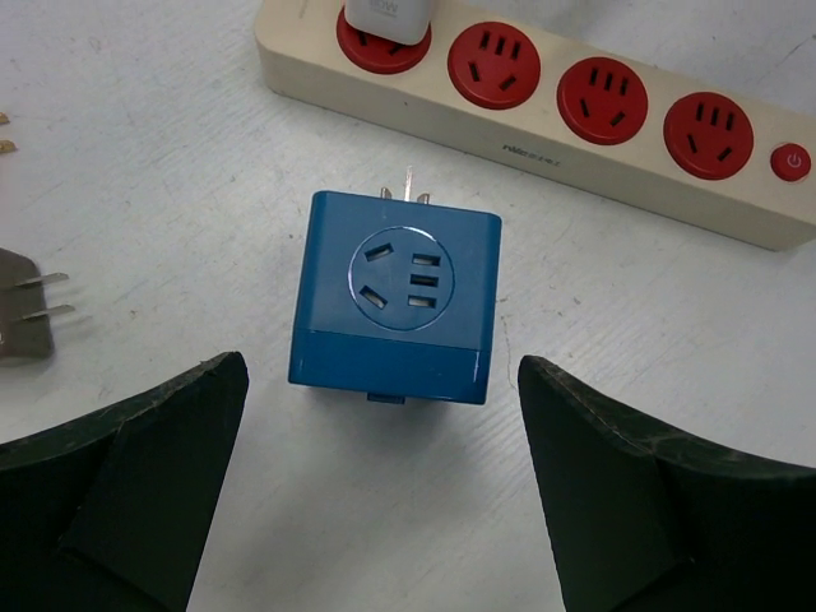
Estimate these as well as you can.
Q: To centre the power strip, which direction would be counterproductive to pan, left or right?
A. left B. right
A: A
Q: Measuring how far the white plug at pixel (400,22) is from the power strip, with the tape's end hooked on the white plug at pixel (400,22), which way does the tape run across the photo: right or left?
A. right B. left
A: A
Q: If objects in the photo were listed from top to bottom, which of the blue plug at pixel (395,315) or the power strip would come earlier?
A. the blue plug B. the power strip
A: B
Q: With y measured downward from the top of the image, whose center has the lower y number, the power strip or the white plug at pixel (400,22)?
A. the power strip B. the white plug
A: B
